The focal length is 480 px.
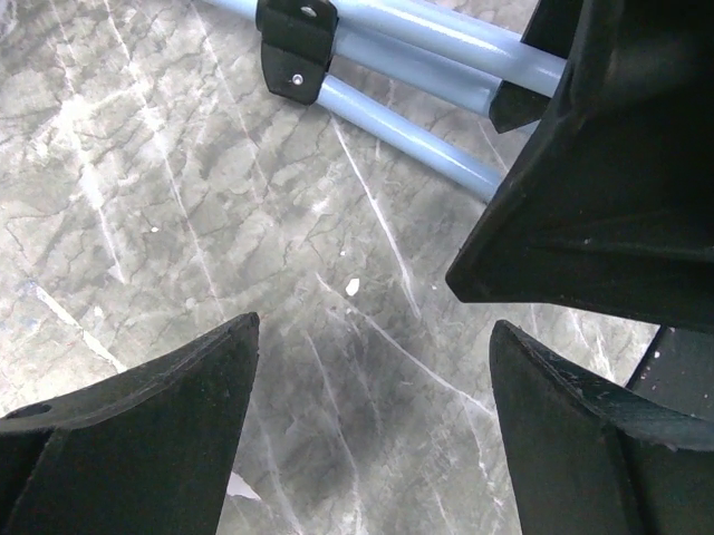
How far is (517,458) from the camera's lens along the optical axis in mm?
113

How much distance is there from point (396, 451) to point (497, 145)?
160 mm

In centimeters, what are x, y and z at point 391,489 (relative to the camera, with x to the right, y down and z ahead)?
(1.4, 9.0, 19.2)

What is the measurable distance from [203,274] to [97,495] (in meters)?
0.129

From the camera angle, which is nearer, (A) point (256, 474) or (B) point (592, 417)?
(B) point (592, 417)

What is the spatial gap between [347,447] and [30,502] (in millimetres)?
142

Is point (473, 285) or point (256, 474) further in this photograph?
point (256, 474)

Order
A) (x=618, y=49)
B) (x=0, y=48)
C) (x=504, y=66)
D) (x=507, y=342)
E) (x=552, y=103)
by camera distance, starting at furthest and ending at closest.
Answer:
(x=0, y=48)
(x=504, y=66)
(x=507, y=342)
(x=552, y=103)
(x=618, y=49)

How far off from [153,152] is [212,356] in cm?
12.1

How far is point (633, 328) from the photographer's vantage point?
9.57 inches

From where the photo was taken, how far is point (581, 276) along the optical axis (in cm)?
11.6

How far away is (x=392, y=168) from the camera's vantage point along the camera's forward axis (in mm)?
228

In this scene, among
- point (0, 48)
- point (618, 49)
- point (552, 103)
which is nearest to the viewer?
point (618, 49)

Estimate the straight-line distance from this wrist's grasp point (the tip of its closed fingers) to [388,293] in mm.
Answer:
64

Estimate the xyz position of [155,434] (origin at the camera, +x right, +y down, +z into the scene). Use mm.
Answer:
(-35, 30, 87)

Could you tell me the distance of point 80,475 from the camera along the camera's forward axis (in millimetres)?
67

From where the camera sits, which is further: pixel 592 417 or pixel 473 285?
pixel 473 285

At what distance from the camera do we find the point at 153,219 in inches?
7.66

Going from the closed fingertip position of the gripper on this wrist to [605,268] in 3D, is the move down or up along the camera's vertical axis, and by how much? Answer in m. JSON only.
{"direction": "up", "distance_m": 0.018}

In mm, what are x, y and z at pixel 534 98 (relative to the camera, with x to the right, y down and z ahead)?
(69, -65, 181)

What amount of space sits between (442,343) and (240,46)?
16.3 centimetres

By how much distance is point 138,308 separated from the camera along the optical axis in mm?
185

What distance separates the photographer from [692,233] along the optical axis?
0.087 m

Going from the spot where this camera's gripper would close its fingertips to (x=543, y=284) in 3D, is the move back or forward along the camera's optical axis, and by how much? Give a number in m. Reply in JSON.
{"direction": "back", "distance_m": 0.027}

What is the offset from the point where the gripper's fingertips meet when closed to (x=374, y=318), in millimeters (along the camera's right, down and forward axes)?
(3, 3, 59)

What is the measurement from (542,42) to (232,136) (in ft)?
0.425

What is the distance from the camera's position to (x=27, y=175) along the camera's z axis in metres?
0.187
